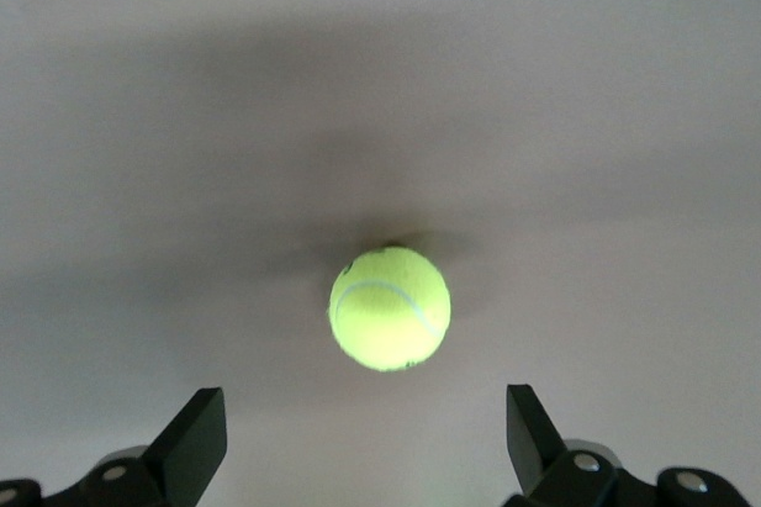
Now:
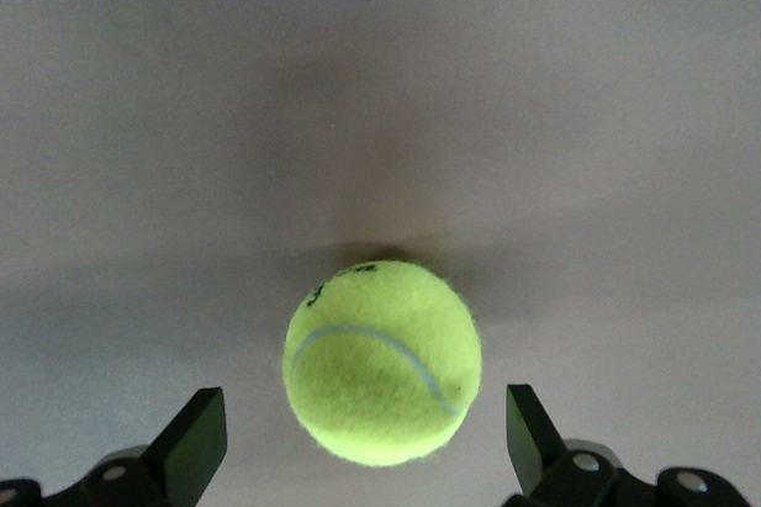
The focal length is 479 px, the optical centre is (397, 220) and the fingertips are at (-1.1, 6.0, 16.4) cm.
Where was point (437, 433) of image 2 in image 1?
[424, 347]
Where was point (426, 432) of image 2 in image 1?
[417, 344]
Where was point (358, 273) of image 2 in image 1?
[373, 253]
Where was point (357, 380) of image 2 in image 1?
[375, 310]
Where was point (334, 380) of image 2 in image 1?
[362, 310]
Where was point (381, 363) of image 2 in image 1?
[388, 300]
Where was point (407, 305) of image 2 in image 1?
[403, 269]
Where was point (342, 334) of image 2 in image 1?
[365, 287]
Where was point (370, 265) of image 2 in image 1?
[380, 250]
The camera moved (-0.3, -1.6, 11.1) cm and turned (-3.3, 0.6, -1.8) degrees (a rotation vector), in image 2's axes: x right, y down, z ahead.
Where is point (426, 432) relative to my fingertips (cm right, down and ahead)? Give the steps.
In image 1: (417, 344)
Lens distortion: small
With the camera's turn undone = (417, 344) rotated by (3.3, -0.6, 1.8) degrees = (408, 315)
Shift in y = 315 - 432 = -117 px
Pixels from centre = 315 - 220 = 95 px
Depth = (focal length × move down - pixels from centre × move ahead) / shift = (479 × (-1.6) - 95 × 11.1) / (-117) = (-766.4 - 1054.5) / (-117) = -1820.9 / (-117) = 15.6 cm
Right of the camera = (x - centre x) × depth / focal length = (426 - 397) × 15.6 / 479 = 0.9 cm
Down from the camera = (y - centre y) × depth / focal length = (432 - 220) × 15.6 / 479 = 6.9 cm
Offset = (right, down, depth) - fingertips = (0.9, 6.9, 15.6) - (-1.1, 6.0, 16.4) = (2.0, 0.9, -0.8) cm
Between the fingers? yes
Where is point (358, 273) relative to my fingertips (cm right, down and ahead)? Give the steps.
In image 1: (373, 253)
Lens distortion: small
With the camera's turn undone = (373, 253) rotated by (3.3, -0.6, 1.8) degrees = (367, 225)
Shift in y = 225 - 273 = -48 px
Pixels from centre = 225 - 220 = 5 px
Depth = (focal length × move down - pixels from centre × move ahead) / shift = (479 × (-1.6) - 5 × 11.1) / (-48) = (-766.4 - 55.5) / (-48) = -821.9 / (-48) = 17.1 cm
Right of the camera = (x - centre x) × depth / focal length = (358 - 397) × 17.1 / 479 = -1.4 cm
Down from the camera = (y - centre y) × depth / focal length = (273 - 220) × 17.1 / 479 = 1.9 cm
Offset = (right, down, depth) - fingertips = (-1.4, 1.9, 17.1) - (-1.1, 6.0, 16.4) = (-0.3, -4.1, 0.7) cm
Between the fingers? no
